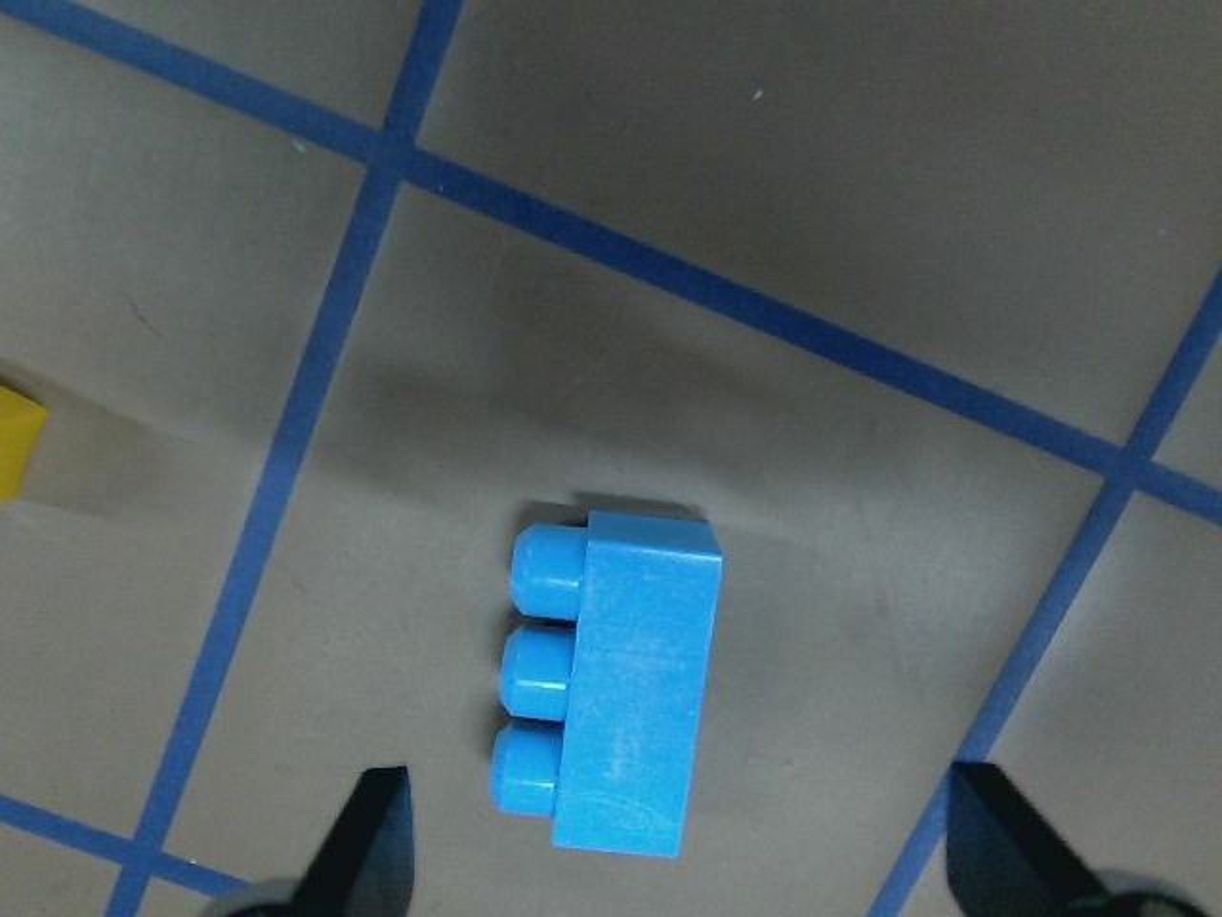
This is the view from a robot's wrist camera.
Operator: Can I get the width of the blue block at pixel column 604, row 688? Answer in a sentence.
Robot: The width of the blue block at pixel column 604, row 688 is 5.6 centimeters.
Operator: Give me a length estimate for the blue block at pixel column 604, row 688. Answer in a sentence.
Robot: The longest measurement of the blue block at pixel column 604, row 688 is around 9.5 centimeters.
